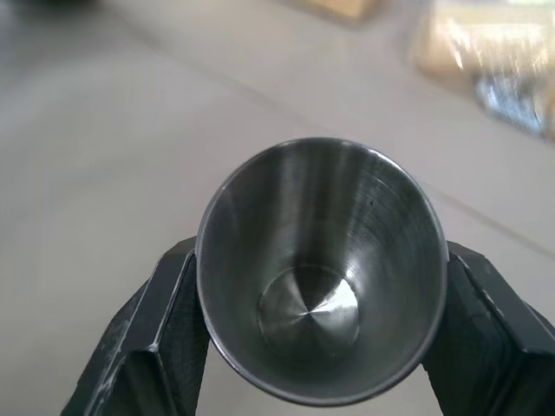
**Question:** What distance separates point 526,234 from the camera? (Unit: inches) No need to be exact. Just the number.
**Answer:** 8

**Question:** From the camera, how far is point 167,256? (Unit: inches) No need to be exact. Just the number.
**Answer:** 3

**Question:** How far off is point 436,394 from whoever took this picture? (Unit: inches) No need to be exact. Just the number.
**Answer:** 3

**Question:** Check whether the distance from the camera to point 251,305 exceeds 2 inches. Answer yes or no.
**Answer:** yes

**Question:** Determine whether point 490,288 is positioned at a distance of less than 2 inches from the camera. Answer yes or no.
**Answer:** no

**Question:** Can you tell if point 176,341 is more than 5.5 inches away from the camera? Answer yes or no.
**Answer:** no

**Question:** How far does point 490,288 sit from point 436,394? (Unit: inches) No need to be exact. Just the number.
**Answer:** 1

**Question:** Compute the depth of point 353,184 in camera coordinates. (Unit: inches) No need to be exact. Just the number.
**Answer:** 3

